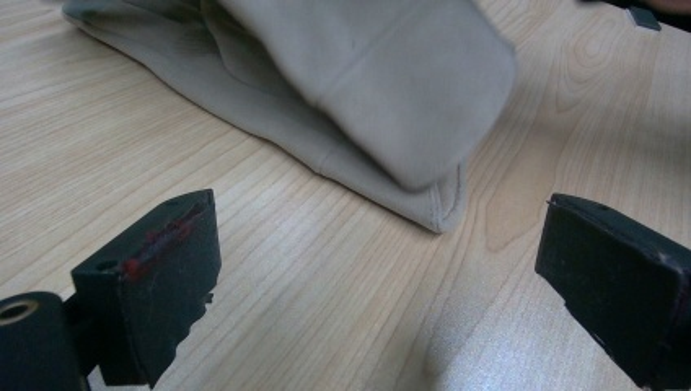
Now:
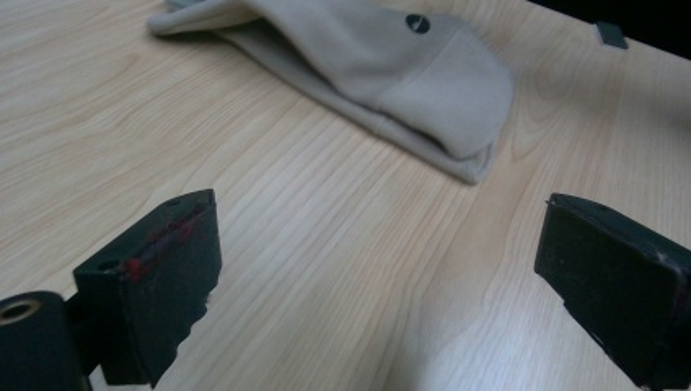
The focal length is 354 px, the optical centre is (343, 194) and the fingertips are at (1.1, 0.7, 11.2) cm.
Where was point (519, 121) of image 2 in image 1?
[560, 80]
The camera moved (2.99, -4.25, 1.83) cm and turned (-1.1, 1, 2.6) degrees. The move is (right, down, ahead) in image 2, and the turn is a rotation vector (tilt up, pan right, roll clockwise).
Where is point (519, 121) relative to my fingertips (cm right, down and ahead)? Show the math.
Match in image 1: (560, 80)
Lens distortion: small
With the camera's turn undone = (560, 80) rotated by (1.1, -1, -2.6) degrees = (547, 64)
Shift in y = 64 - 121 = -57 px
Pixels from centre = 64 - 194 = -130 px
Depth = (focal length · move down - pixels from centre · move ahead) / shift = (354 · (-4.25) - (-130) · 1.83) / (-57) = (-1504.5 - (-237.9)) / (-57) = -1266.6 / (-57) = 22.2 cm
Right of the camera = (x - centre x) · depth / focal length = (519 - 343) · 22.2 / 354 = 11.0 cm
Down from the camera = (y - centre y) · depth / focal length = (121 - 194) · 22.2 / 354 = -4.6 cm
From the fingertips = (right, down, depth) - fingertips = (11.0, -4.6, 22.2) - (1.1, 0.7, 11.2) = (9.9, -5.3, 11.0) cm
Between the fingers? no
